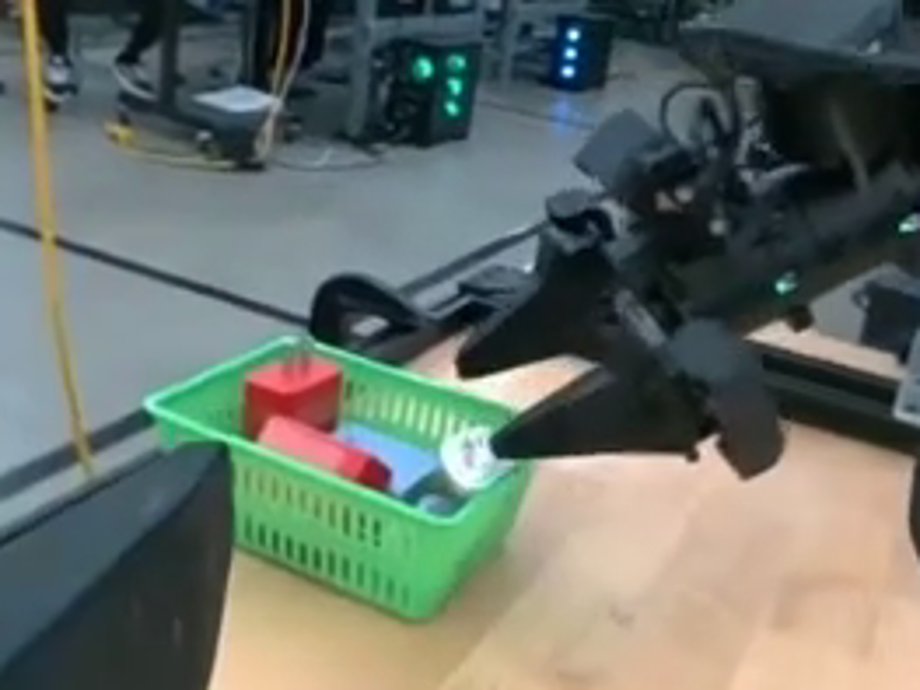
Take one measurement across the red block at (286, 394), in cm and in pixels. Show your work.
Real size: about 4.3 cm
Opposite edges: (245, 397), (336, 392)
Size in pixels = sqrt((336 - 245)^2 + (397 - 392)^2) = 91 px
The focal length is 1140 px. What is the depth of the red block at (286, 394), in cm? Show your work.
Distance = focal length * real size / size in pixels = 1140 * 4.3 / 91 = 53.9 cm
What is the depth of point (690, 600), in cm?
50.2
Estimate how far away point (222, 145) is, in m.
4.515
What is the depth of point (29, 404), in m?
2.380
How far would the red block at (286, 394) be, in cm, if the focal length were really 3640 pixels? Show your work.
Distance = focal length * real size / size in pixels = 3640 * 4.3 / 91 = 172.0 cm
